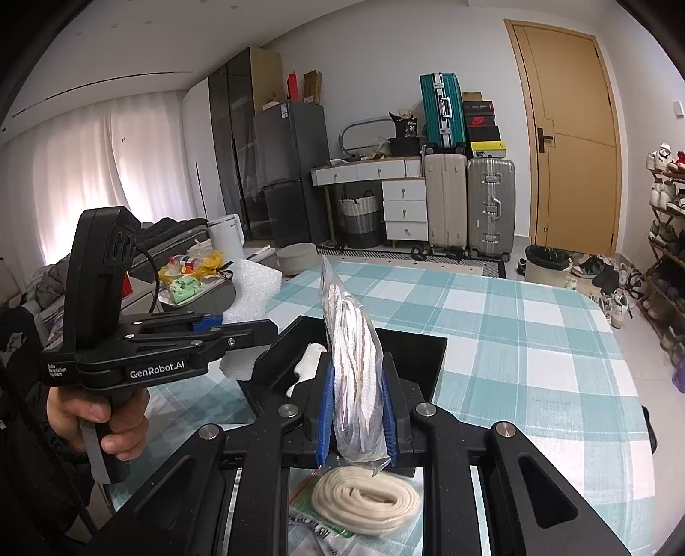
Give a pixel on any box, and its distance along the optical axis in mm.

(428,364), 259 millimetres

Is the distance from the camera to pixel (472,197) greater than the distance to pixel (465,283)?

yep

